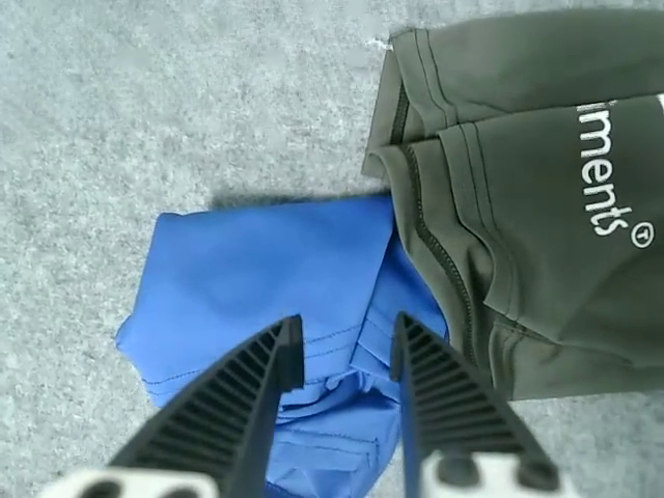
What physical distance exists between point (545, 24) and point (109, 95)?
253 millimetres

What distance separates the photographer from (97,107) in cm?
29.0

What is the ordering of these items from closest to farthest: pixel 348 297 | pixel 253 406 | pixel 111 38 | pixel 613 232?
1. pixel 253 406
2. pixel 348 297
3. pixel 613 232
4. pixel 111 38

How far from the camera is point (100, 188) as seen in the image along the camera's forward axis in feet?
0.953

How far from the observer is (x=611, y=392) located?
0.244 m

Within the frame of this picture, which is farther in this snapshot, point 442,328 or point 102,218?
point 102,218

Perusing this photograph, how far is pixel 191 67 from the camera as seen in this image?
11.04 inches

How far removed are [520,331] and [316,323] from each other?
0.366 ft

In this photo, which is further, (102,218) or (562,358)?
(102,218)

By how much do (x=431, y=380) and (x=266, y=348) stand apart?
0.135ft

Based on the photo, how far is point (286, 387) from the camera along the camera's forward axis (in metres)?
0.121

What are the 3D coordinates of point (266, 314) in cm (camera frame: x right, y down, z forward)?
(-3.0, 3.0, 21.6)

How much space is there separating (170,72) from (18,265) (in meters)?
0.157

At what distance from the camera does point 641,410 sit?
24.3 centimetres

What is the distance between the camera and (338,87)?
26.6cm

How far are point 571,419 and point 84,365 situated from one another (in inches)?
11.21

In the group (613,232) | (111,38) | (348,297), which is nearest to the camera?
(348,297)

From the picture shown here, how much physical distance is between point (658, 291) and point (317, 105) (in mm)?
204

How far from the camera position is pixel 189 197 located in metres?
0.282

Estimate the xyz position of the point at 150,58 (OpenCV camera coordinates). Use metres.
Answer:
(-0.108, -0.116, 0.284)

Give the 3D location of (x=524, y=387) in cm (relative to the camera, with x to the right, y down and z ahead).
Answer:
(10.4, 7.3, 25.1)

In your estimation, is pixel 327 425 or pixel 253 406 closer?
pixel 253 406

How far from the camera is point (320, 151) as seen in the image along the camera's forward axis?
0.268m
